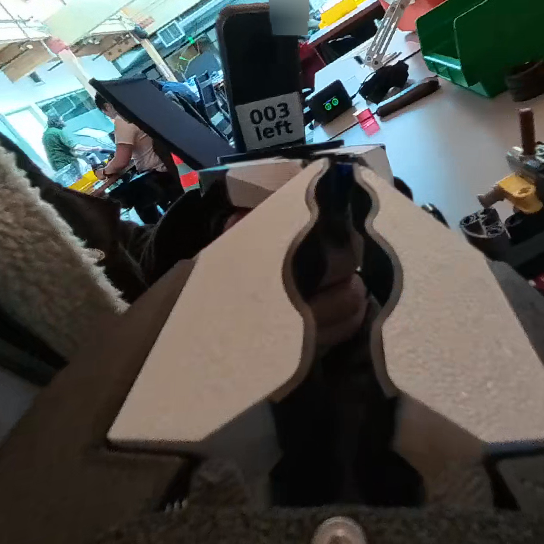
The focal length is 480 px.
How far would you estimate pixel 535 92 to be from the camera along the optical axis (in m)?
0.440

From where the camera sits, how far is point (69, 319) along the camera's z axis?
0.331 meters

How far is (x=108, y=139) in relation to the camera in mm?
4676

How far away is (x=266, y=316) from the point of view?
0.086 meters

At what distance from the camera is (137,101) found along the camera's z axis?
1.215 m

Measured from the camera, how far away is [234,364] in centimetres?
7.8

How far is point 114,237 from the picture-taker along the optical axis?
0.393 m

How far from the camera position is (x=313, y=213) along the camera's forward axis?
10.8cm
